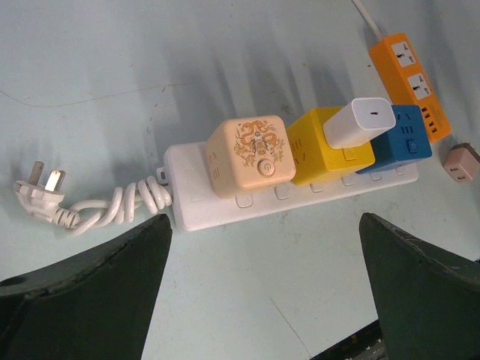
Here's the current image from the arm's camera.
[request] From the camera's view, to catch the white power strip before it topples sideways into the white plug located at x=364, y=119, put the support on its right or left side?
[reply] right
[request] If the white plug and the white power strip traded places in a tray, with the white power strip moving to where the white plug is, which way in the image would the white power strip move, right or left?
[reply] right
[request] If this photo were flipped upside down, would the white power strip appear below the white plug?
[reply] no
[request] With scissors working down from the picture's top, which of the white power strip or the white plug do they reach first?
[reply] the white plug
